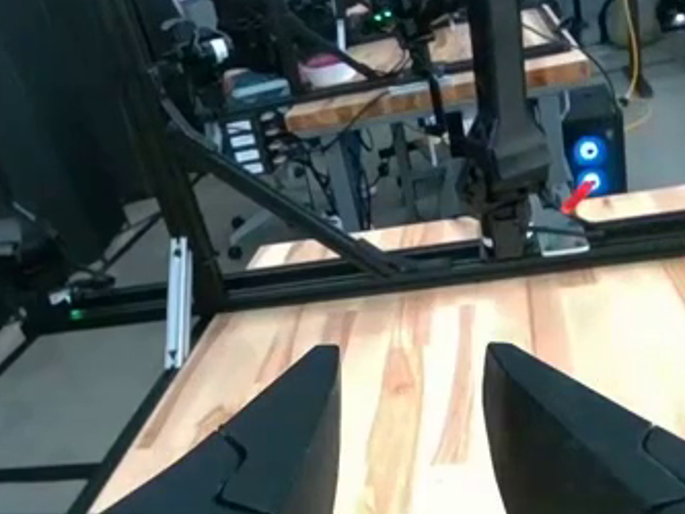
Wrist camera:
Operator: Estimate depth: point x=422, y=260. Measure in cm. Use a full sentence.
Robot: The camera is separated from point x=422, y=260 by 79.9cm.
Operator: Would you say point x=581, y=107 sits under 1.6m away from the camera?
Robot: No.
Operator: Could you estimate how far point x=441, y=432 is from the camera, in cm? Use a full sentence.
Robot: The range from the camera to point x=441, y=432 is 54.5cm.
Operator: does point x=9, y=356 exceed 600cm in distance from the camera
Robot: No.
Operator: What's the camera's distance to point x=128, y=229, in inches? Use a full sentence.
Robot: The distance from the camera to point x=128, y=229 is 153.2in.
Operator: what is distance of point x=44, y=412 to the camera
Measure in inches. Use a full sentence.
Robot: From where the picture was taken, point x=44, y=412 is about 103.3in away.
